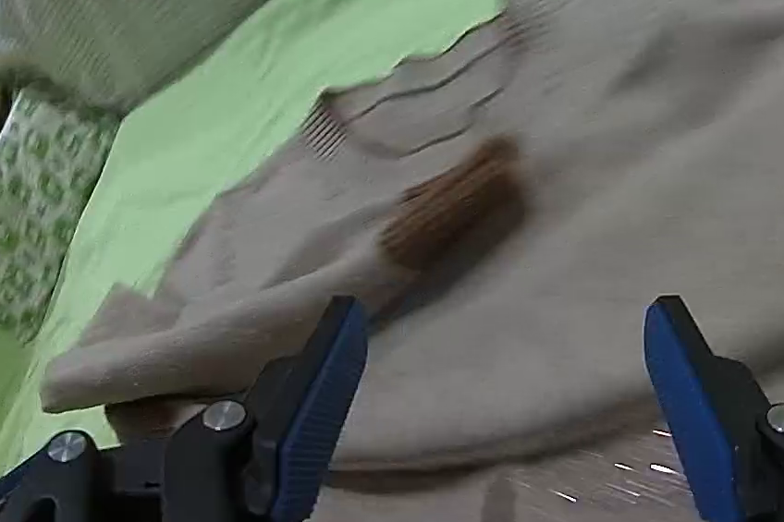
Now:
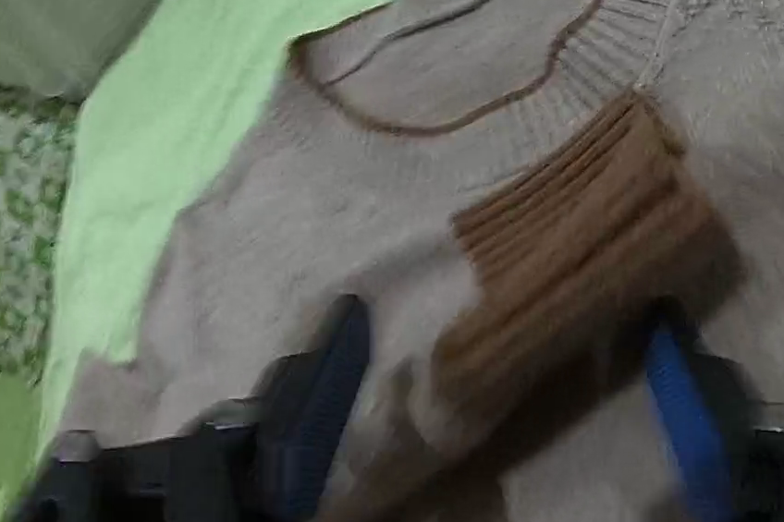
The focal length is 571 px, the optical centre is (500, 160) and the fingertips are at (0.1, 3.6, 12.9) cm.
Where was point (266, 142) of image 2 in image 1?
[294, 154]
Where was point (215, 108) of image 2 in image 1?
[253, 132]
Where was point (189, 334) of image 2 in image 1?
[212, 273]
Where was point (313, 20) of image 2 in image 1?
[337, 80]
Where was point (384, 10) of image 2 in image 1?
[386, 80]
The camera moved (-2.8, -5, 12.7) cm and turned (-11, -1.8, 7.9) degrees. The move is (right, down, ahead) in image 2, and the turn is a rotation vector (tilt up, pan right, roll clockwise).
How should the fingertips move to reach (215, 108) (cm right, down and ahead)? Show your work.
In image 1: (253, 132)
Lens distortion: too large to triangulate
Depth ~ 30.9 cm
Right of the camera ~ -17.0 cm
Down from the camera ~ -3.1 cm
From the fingertips = (right, down, depth) - fingertips = (-17.0, -3.1, 30.9) - (0.1, 3.6, 12.9) = (-17.1, -6.7, 18.0) cm
If I closed now, would that point be between the fingertips? no
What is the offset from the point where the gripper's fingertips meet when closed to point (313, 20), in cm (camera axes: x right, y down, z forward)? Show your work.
In image 1: (337, 80)
Lens distortion: too large to triangulate
Depth ~ 26.1 cm
Right of the camera ~ -9.1 cm
Down from the camera ~ -6.8 cm
From the fingertips = (right, down, depth) - fingertips = (-9.1, -6.8, 26.1) - (0.1, 3.6, 12.9) = (-9.2, -10.4, 13.2) cm
If I closed now, would that point be between the fingertips? no
